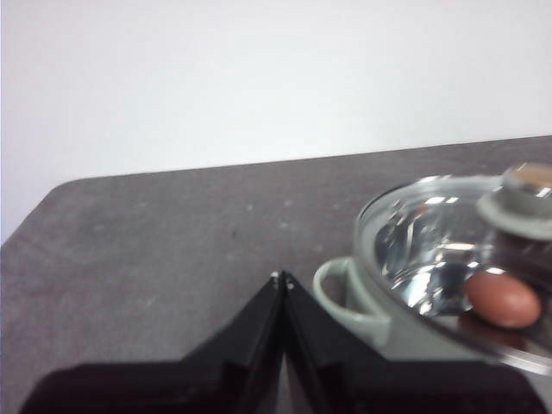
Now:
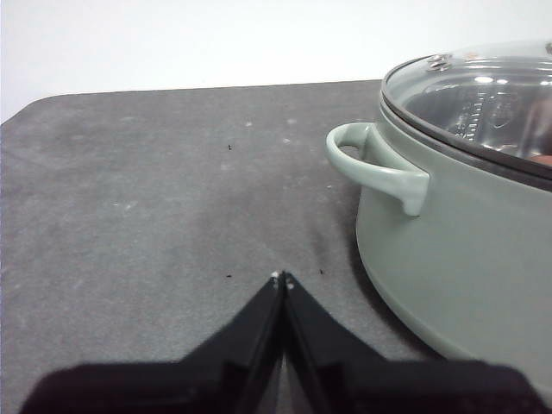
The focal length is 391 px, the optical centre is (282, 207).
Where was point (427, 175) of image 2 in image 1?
[388, 319]
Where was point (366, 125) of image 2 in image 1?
[345, 260]
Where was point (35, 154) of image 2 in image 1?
[63, 248]
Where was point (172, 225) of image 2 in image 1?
[187, 321]
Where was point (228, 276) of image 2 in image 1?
hidden
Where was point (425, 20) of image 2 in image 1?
[404, 101]
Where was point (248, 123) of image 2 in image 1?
[250, 207]
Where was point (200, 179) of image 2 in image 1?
[209, 271]
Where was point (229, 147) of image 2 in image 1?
[234, 235]
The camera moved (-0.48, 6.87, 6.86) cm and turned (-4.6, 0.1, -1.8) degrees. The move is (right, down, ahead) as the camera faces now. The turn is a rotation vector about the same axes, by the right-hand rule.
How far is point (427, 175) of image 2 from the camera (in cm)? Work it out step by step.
Same point in image 1: (388, 319)
Lens distortion: small
With the camera's turn undone = (388, 319) rotated by (4.6, -0.1, 1.8) degrees = (382, 289)
Disparity in y = 289 - 175 = 114 px
Pixels from centre = 289 - 207 = 82 px
Depth = (focal length × move down - pixels from centre × move ahead) / disparity = (391 × 6.87 - 82 × 6.86) / 114 = (2686.17 - 562.52) / 114 = 2123.65 / 114 = 18.6 cm
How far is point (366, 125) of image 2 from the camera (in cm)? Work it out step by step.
Same point in image 1: (345, 260)
Lens distortion: small
With the camera's turn undone = (345, 260) rotated by (4.6, -0.1, 1.8) degrees = (343, 230)
Disparity in y = 230 - 125 = 105 px
Pixels from centre = 230 - 207 = 23 px
Depth = (focal length × move down - pixels from centre × move ahead) / disparity = (391 × 6.87 - 23 × 6.86) / 105 = (2686.17 - 157.78) / 105 = 2528.39 / 105 = 24.1 cm
